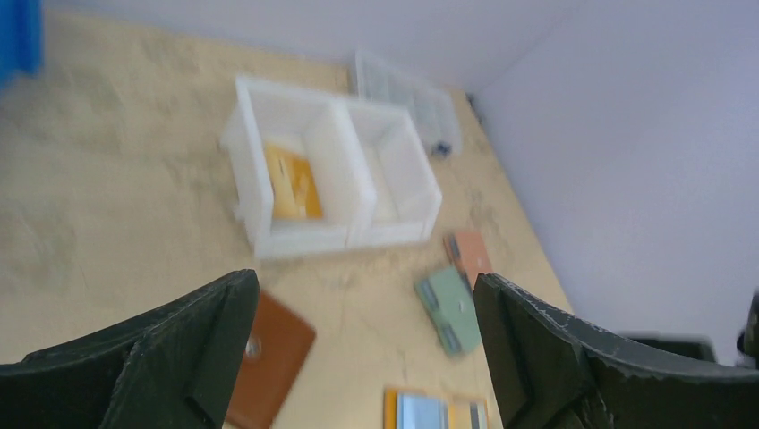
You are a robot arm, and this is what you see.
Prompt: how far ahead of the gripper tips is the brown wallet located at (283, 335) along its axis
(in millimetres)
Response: ~77 millimetres

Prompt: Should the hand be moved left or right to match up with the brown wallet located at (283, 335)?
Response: left

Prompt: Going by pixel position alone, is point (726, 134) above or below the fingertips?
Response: above

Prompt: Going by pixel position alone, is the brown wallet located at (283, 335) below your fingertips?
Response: yes

